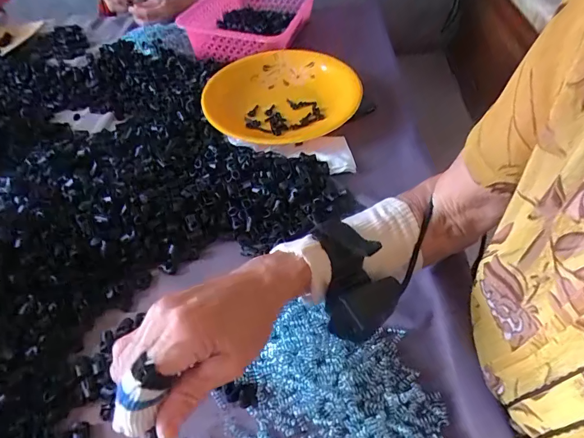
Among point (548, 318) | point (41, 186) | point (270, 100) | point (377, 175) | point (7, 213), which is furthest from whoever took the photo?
point (270, 100)

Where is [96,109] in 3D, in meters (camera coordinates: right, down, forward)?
(-0.332, -0.186, 0.667)

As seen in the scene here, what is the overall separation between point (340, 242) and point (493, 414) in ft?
0.543

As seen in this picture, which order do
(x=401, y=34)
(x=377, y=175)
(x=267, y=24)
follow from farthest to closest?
1. (x=401, y=34)
2. (x=267, y=24)
3. (x=377, y=175)

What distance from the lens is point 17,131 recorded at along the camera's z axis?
0.574 meters

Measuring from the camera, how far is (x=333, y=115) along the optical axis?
1.926ft

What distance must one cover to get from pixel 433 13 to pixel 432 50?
150 millimetres

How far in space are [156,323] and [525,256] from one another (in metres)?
0.233

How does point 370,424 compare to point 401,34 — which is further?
point 401,34

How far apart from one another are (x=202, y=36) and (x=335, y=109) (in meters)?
0.306

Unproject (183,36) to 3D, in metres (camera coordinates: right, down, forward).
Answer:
(-0.215, -0.362, 0.775)

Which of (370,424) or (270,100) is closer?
(370,424)

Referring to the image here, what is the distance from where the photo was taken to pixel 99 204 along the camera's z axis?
1.449ft

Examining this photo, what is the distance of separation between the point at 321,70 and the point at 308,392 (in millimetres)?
521

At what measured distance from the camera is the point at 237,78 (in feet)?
2.192

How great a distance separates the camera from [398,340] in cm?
37.1

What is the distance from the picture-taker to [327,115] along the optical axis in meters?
0.606

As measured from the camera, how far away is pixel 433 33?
1.743 metres

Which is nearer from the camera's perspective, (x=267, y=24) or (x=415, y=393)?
(x=415, y=393)

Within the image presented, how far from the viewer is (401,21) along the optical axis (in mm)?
1648

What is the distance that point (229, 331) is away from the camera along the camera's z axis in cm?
23.2

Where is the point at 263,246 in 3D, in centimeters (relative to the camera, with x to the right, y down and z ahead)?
(-3.2, 3.1, 44.8)

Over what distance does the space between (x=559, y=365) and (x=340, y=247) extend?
0.153 m
